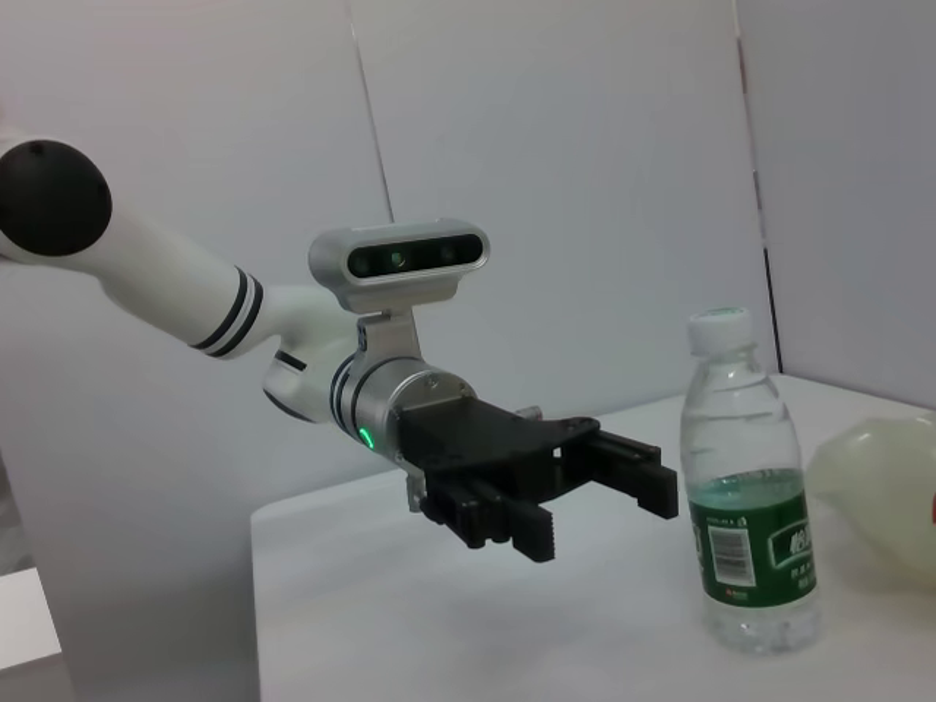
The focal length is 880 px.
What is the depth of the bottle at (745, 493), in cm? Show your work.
Actual span ≈ 17.9 cm
Edges: (719, 311), (769, 654)
Apparent span = sqrt((769 - 719)^2 + (654 - 311)^2) = 347 px
Depth = focal length * actual span / apparent span = 880 * 17.9 / 347 = 45.4 cm
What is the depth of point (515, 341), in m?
0.952
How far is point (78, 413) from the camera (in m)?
0.837
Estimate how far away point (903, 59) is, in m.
0.739
